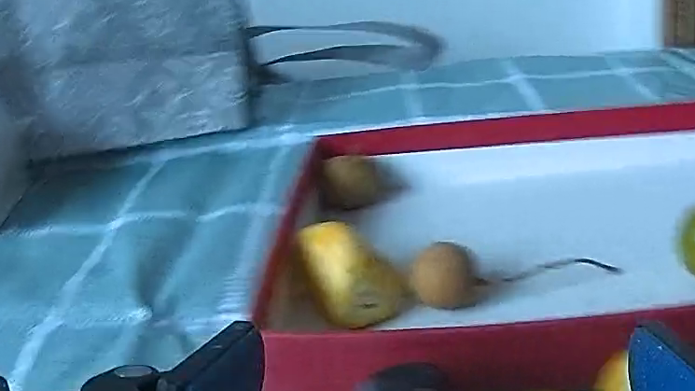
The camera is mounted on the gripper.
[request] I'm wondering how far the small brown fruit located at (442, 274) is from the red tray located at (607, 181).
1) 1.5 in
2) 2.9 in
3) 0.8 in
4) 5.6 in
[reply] 4
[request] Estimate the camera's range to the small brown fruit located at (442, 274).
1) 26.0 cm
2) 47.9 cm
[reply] 1
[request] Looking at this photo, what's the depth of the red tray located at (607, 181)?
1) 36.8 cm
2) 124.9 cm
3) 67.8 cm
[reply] 1
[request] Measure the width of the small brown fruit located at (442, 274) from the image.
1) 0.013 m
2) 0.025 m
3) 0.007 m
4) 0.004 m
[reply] 2
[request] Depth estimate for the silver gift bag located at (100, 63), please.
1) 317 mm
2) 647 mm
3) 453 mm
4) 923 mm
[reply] 3
